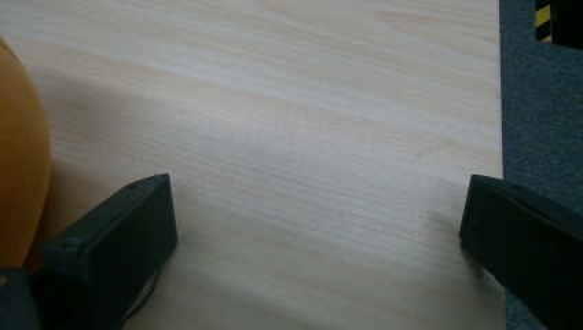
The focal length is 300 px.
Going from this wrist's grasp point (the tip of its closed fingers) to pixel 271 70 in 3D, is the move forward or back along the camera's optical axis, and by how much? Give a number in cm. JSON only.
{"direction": "forward", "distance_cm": 2.1}

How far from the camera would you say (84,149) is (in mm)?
116

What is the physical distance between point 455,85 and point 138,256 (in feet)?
0.442

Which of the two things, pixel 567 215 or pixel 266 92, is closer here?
pixel 567 215

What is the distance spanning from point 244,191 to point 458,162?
81 mm

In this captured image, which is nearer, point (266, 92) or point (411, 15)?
point (266, 92)

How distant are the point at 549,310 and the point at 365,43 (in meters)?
0.119

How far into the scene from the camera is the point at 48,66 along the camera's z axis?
0.443 ft

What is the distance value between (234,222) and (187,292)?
2.6 cm

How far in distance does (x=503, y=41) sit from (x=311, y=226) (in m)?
1.299

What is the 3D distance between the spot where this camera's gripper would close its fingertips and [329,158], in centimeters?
1.1

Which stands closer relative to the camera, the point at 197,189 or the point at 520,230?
the point at 520,230

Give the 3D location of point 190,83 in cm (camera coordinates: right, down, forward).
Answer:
(-4.4, -3.6, 13.0)

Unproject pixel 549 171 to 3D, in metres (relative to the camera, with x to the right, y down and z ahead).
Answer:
(0.724, 0.018, 0.832)

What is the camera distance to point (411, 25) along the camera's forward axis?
146mm

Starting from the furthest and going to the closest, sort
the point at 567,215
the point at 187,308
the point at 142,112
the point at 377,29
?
the point at 377,29, the point at 142,112, the point at 187,308, the point at 567,215

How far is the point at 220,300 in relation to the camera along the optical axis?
0.092 meters

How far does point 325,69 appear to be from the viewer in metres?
0.134

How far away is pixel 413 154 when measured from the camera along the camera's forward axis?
0.114 metres

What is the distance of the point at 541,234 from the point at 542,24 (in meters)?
1.391

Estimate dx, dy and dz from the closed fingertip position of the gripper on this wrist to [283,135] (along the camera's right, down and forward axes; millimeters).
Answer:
(-12, -18, 6)

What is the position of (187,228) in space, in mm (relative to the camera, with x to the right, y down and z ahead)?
(-35, 22, 102)

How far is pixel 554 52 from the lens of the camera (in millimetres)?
1026

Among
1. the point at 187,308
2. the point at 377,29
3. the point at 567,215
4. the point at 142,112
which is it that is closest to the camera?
the point at 567,215

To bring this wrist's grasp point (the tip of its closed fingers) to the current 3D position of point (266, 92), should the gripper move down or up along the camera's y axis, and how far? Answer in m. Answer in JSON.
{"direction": "up", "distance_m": 0.037}

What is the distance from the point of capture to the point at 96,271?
5.6 centimetres

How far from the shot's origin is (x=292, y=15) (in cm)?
15.0
